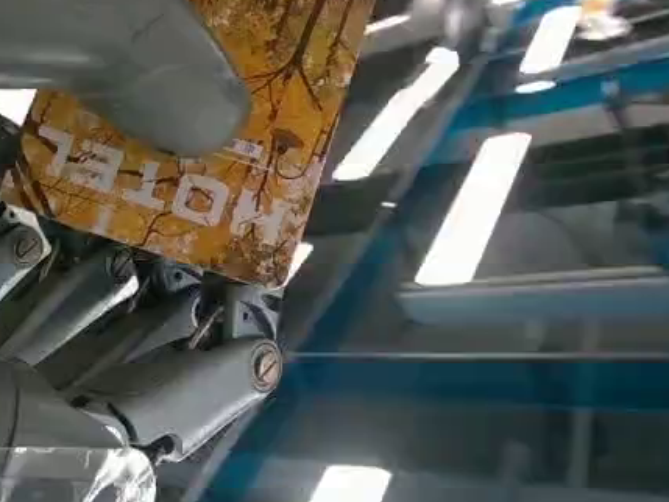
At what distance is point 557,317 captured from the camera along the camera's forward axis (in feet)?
7.961

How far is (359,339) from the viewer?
9.196 ft

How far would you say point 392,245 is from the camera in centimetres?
323.4

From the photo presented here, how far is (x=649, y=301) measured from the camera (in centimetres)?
223.0

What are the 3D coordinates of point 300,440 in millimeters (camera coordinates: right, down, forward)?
(-132, 679, 2465)

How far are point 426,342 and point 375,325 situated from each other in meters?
0.239

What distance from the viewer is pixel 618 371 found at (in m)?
2.182

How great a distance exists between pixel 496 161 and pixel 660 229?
144.5 cm

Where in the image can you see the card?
[286,42]

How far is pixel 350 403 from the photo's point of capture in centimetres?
254.7

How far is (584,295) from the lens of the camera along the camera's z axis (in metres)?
2.324

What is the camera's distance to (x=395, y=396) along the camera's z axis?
2.526 metres

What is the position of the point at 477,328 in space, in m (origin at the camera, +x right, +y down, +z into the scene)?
(0.515, 0.282, 2.623)
